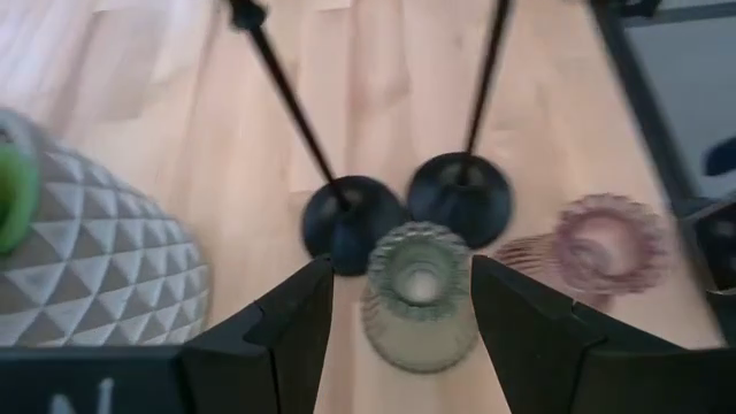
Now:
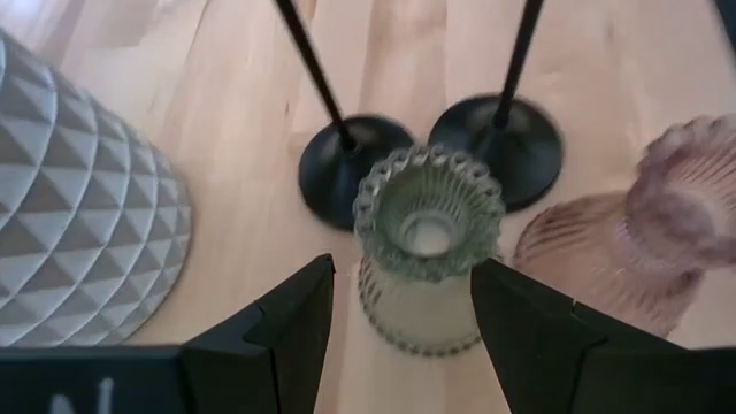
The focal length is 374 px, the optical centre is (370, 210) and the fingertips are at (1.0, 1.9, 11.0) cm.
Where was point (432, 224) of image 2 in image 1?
[423, 274]
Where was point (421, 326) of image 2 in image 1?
[417, 352]
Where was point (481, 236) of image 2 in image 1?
[458, 287]
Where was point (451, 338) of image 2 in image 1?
[441, 359]
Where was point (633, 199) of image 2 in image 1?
[558, 247]
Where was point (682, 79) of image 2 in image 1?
[598, 135]
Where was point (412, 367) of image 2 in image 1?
[411, 382]
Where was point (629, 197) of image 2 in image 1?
[554, 243]
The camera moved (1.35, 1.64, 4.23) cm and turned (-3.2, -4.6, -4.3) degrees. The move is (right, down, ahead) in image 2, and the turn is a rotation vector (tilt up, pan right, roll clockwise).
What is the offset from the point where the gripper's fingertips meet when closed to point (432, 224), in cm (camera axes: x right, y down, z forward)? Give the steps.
Same point in image 1: (423, 274)
Lens distortion: small
With the camera's turn undone = (423, 274) rotated by (3.2, 4.6, 4.3) degrees = (449, 258)
Shift in y = 258 - 224 = 34 px
Pixels from centre = 258 - 210 = 48 px
Depth = (focal length * move down - pixels from centre * move ahead) / shift = (374 * 1.64 - 48 * 4.23) / 34 = (613.36 - 203.04) / 34 = 410.32 / 34 = 12.1 cm
Right of the camera = (x - centre x) * depth / focal length = (432 - 370) * 12.1 / 374 = 2.0 cm
Down from the camera = (y - centre y) * depth / focal length = (224 - 210) * 12.1 / 374 = 0.5 cm
From the fingertips = (right, down, depth) - fingertips = (2.0, 0.5, 12.1) - (1.0, 1.9, 11.0) = (1.0, -1.4, 1.1) cm
Between the fingers? no
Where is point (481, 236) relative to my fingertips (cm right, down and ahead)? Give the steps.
Same point in image 1: (458, 287)
Lens distortion: small
With the camera's turn undone = (458, 287) rotated by (3.2, 4.6, 4.3) degrees = (484, 274)
Shift in y = 274 - 236 = 38 px
Pixels from centre = 274 - 210 = 64 px
Depth = (focal length * move down - pixels from centre * move ahead) / shift = (374 * 1.64 - 64 * 4.23) / 38 = (613.36 - 270.72) / 38 = 342.64 / 38 = 9.0 cm
Right of the camera = (x - centre x) * depth / focal length = (481 - 370) * 9.0 / 374 = 2.7 cm
Down from the camera = (y - centre y) * depth / focal length = (236 - 210) * 9.0 / 374 = 0.6 cm
From the fingertips = (right, down, depth) - fingertips = (2.7, 0.6, 9.0) - (1.0, 1.9, 11.0) = (1.7, -1.3, -2.0) cm
Between the fingers? no
